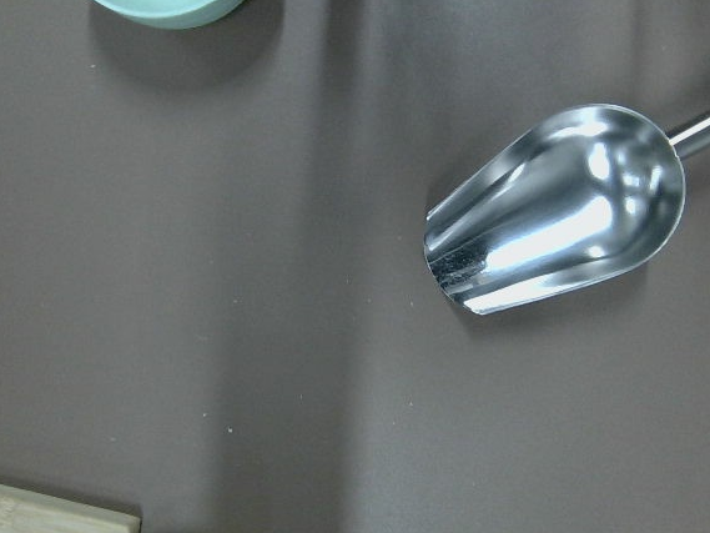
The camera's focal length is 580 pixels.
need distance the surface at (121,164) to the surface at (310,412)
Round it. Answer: about 0.21 m
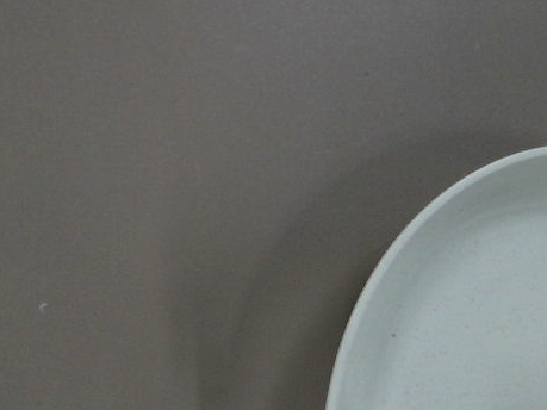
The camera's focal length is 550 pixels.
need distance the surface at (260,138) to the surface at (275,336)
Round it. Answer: about 0.07 m
